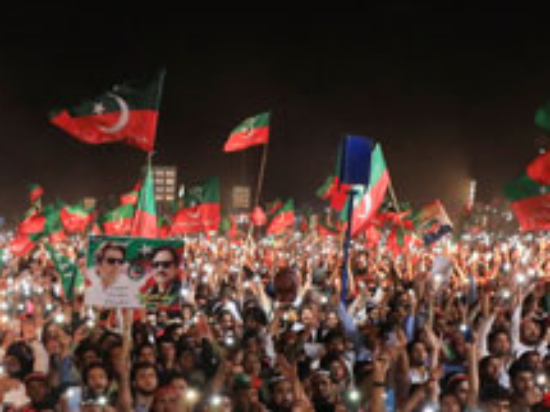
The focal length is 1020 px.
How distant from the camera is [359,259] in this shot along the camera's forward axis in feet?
89.9

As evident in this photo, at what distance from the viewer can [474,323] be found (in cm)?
1411

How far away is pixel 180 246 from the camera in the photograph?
966 centimetres

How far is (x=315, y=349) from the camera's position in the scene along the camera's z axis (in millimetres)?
11891

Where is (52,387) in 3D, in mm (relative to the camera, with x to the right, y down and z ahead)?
(-1960, 1587, 9087)

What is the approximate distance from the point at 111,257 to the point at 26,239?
1547cm

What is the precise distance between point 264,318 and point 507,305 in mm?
4081

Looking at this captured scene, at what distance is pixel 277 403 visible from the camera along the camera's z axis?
844 cm

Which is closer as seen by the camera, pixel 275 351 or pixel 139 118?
pixel 275 351

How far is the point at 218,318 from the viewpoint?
15.0 m

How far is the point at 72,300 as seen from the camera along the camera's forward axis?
15.6m

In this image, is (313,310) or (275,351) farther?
(313,310)

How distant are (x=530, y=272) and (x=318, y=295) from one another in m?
4.07

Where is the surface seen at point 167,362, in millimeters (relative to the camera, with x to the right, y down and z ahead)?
(-1126, 1619, 10790)

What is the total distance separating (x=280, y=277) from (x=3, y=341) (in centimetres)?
888

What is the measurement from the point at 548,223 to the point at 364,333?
8.71ft

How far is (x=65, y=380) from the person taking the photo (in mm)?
10388

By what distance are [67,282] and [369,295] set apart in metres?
6.86

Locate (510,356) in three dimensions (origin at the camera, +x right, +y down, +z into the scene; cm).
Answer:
(255, 163, 1126)

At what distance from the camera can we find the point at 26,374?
9.49 metres
